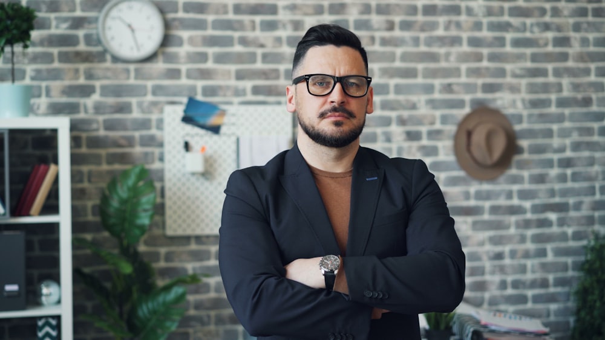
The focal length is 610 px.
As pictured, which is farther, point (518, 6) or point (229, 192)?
point (518, 6)

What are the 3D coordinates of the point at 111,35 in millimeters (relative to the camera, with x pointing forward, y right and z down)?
(3086, -964, -679)

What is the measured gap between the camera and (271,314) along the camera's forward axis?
4.98 feet

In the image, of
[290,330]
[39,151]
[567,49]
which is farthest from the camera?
[567,49]

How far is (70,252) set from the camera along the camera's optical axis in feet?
9.13

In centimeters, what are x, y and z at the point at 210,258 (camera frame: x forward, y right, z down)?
(324, -49, 47)

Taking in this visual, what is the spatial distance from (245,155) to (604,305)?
2.12 meters

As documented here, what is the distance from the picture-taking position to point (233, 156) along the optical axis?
3.23 metres

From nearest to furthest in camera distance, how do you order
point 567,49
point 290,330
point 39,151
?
point 290,330
point 39,151
point 567,49

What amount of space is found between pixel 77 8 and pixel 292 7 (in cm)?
110

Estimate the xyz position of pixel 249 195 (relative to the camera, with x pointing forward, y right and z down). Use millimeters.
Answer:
(1649, -143, 69)

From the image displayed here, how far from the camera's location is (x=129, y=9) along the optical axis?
3.10 metres

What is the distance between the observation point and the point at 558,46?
3578mm

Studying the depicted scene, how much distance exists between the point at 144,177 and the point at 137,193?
8cm

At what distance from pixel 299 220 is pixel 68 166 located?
1.58 m

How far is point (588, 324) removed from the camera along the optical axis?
3.41m

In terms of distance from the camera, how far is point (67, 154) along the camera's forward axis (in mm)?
2768

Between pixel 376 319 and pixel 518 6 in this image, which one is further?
pixel 518 6

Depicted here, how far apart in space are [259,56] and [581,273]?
89.0 inches

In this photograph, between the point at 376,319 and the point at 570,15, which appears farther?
the point at 570,15

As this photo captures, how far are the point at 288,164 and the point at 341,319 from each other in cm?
46

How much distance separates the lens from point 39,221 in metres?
2.77

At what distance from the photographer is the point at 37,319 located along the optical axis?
294 centimetres
